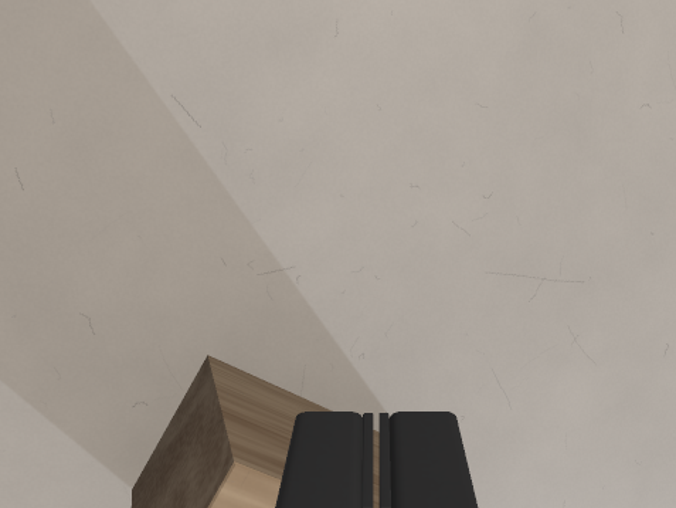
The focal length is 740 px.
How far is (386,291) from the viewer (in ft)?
0.69

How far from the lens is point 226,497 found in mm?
143

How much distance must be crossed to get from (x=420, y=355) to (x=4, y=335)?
11.2cm

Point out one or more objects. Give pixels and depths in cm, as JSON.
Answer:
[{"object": "block", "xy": [223, 495], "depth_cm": 14.2}]

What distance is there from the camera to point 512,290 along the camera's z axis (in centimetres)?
21.9

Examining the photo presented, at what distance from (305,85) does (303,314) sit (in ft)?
0.20

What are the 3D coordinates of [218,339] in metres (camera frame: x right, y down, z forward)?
(-0.032, 0.023, 0.200)

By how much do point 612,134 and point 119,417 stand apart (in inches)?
6.37

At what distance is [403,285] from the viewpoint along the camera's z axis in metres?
0.21

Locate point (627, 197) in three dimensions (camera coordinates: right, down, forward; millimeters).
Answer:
(88, -17, 222)

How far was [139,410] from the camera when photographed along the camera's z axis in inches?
7.81

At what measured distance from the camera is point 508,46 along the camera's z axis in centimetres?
20.3

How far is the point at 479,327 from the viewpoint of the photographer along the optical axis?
0.22m

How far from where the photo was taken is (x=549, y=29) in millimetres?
205
